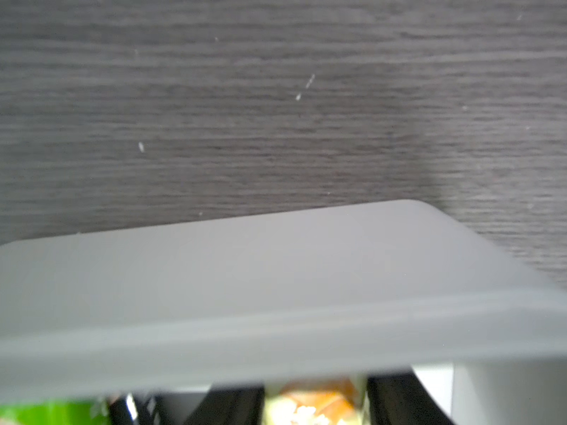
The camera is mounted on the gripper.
The distance between the lens and the spot at pixel (543, 168) is 7.0 cm.
The spot at pixel (143, 200) lies at roughly 8.8 cm from the camera.
The spot at pixel (90, 73) has a depth from the camera of 7.8 cm.
A string stretched from the spot at pixel (236, 57) to the spot at pixel (111, 89) would measure 4.0 cm.
In camera coordinates, the spot at pixel (111, 89) has a depth of 7.8 cm.
The image puts the spot at pixel (509, 39) at a depth of 6.2 cm.
Along the camera's viewing axis, the spot at pixel (321, 50) is 6.8 cm out.
